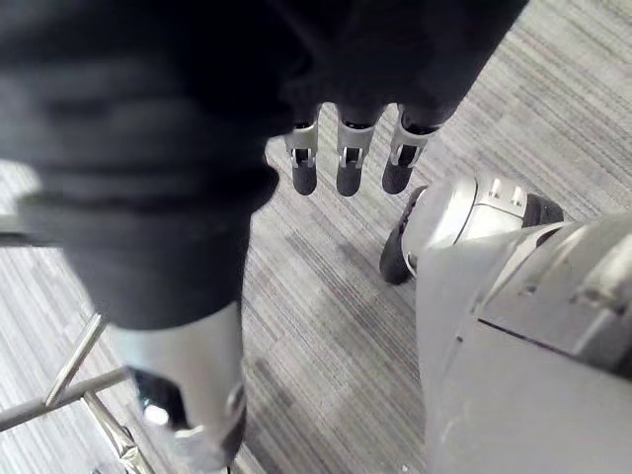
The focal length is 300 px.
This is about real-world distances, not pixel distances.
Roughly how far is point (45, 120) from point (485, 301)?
0.553 feet

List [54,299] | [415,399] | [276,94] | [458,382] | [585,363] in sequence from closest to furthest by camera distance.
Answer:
[276,94], [585,363], [458,382], [415,399], [54,299]

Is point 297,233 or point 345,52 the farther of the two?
point 297,233

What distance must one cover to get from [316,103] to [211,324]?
0.075 meters

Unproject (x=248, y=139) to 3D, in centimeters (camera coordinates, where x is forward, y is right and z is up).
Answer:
(6.2, -1.2, 2.3)

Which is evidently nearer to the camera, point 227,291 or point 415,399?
point 227,291

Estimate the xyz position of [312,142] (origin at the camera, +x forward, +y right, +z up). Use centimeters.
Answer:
(16.7, 0.2, 5.9)

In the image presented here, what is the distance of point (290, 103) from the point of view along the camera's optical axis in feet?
0.235

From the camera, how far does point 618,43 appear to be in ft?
1.576

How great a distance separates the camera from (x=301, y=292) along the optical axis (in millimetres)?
616

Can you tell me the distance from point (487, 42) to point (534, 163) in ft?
1.827

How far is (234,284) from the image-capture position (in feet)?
0.314

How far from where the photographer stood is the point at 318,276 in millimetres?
608

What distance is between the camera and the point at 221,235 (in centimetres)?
6.4

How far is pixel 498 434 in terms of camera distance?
102mm

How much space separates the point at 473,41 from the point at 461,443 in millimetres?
136

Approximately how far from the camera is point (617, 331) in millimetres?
87

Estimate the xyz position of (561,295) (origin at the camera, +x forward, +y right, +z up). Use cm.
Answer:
(10.8, 9.3, -1.8)

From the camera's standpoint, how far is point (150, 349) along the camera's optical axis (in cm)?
9.2

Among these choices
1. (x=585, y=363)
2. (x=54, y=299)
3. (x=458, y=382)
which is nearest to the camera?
(x=585, y=363)

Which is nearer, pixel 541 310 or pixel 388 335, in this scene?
pixel 541 310

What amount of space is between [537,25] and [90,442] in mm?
1335

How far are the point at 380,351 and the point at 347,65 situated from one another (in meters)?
0.572
